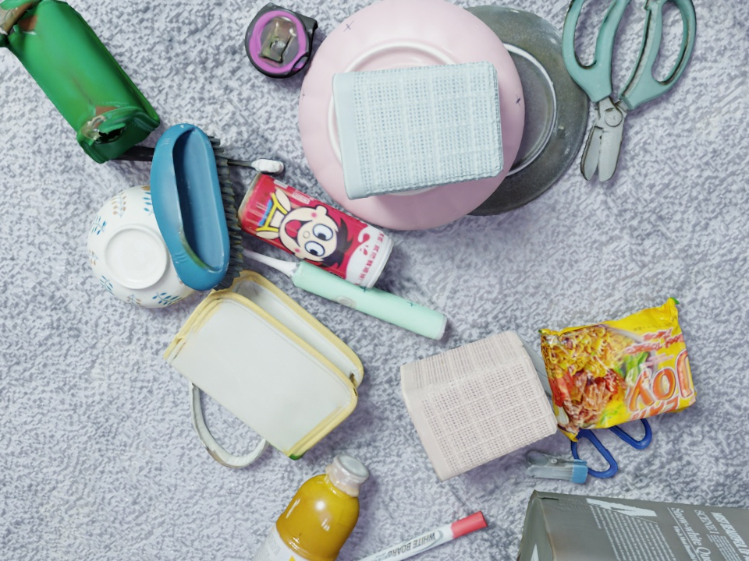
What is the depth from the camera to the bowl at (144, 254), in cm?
63.5
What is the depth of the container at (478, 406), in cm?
63.7
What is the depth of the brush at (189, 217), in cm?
58.3
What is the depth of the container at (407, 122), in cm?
52.6
